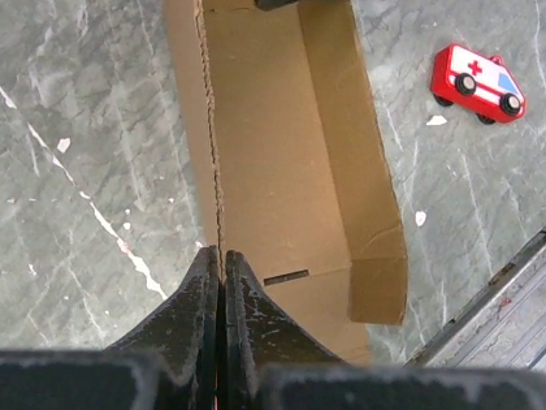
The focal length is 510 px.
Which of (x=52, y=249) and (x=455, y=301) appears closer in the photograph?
(x=52, y=249)

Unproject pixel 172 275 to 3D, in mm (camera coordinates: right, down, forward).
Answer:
(-62, 43, 309)

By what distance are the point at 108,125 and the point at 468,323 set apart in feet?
0.942

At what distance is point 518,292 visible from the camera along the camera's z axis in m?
0.397

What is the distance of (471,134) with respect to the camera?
0.386 metres

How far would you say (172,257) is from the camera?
0.309 meters

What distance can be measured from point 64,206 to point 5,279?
5.2 cm

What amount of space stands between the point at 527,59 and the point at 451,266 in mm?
172

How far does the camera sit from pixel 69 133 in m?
0.289

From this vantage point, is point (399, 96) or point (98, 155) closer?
point (98, 155)

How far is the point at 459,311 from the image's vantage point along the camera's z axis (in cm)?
38.0

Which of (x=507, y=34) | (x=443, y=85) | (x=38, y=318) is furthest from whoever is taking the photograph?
(x=507, y=34)

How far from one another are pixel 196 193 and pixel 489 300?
0.232 meters

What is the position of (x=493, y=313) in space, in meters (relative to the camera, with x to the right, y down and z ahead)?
(0.161, 0.079, 0.389)

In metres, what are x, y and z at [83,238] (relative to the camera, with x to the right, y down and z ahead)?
(-0.111, 0.020, 0.291)

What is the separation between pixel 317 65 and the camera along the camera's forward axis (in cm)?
33.1

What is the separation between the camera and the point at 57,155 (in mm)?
287

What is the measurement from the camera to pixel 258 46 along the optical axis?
0.324 meters

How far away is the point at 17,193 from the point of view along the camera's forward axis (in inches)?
10.98

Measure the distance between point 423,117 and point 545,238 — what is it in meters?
0.139

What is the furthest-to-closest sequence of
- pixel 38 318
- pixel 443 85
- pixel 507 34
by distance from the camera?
pixel 507 34 → pixel 443 85 → pixel 38 318

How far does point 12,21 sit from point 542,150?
0.386 metres
